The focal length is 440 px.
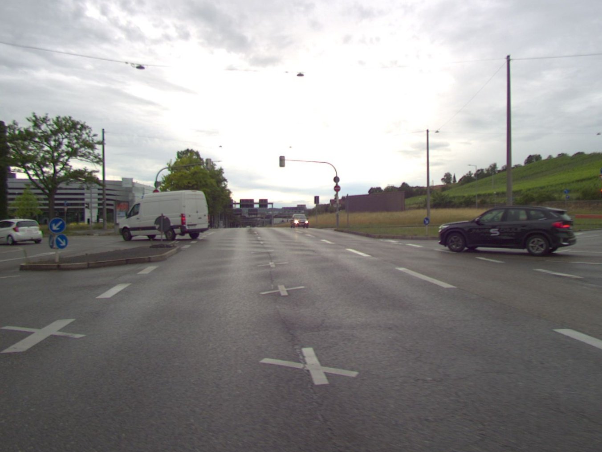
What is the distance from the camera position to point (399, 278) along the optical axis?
952 centimetres

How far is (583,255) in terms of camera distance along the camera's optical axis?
13598mm

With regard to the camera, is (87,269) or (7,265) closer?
(87,269)

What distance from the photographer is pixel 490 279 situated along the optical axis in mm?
9319

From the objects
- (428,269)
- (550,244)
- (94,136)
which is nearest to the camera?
(428,269)

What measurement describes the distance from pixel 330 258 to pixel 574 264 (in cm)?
669

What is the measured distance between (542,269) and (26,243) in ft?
87.1

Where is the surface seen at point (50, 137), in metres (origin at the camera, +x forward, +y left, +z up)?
(44.69, 24.94, 8.55)

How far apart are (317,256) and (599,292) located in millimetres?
7764

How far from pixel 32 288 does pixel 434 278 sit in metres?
8.32

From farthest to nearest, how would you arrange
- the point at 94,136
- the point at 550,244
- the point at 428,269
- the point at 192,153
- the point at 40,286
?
the point at 192,153, the point at 94,136, the point at 550,244, the point at 428,269, the point at 40,286

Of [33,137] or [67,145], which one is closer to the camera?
[33,137]

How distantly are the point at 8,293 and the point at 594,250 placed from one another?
1724cm

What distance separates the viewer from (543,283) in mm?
8755

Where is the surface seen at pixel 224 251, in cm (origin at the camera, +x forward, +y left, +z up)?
(1662, 282, -90)

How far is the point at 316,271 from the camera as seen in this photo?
1057cm

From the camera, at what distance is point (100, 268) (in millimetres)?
12452

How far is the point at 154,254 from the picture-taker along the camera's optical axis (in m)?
14.3

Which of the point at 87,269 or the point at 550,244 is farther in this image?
the point at 550,244

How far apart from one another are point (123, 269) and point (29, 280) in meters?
2.15

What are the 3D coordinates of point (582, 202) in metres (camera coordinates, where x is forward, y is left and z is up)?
(72.84, -47.16, 3.91)

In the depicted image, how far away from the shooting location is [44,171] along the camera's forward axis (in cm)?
4707

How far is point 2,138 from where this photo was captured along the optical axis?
144ft
